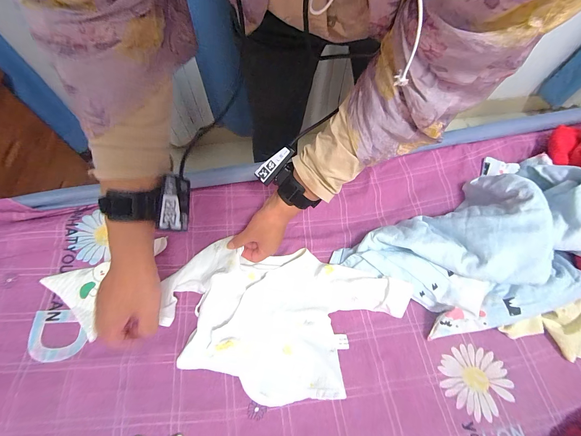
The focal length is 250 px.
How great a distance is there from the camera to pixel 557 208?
0.403 metres

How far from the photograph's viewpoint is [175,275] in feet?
1.373

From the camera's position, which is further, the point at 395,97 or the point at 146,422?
the point at 146,422

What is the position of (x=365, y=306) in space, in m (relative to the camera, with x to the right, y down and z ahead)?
(0.127, 0.149, 0.420)

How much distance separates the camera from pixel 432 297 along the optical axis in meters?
0.419

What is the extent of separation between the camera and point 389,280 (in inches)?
16.13

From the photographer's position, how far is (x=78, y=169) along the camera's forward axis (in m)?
1.003

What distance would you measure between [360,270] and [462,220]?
0.193 metres

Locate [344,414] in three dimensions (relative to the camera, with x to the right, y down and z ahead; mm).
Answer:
(81, 292, 369)

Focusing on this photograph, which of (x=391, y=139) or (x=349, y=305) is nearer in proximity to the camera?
(x=391, y=139)

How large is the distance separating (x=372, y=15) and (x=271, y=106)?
0.372 metres

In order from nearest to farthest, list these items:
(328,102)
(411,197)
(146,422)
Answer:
1. (146,422)
2. (411,197)
3. (328,102)

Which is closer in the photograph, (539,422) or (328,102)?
(539,422)

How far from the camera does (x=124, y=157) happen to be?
0.272 m

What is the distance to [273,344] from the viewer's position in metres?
0.394

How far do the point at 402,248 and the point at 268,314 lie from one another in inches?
10.16

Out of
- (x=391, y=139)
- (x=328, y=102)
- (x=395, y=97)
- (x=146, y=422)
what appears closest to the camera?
(x=395, y=97)

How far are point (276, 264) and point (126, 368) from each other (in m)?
0.279

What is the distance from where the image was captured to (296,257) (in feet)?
1.500

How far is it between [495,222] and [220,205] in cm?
48.1

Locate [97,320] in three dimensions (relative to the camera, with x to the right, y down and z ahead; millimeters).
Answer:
(-247, 131, 317)

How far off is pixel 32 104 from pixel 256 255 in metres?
0.995

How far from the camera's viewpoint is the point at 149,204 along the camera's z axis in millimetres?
298
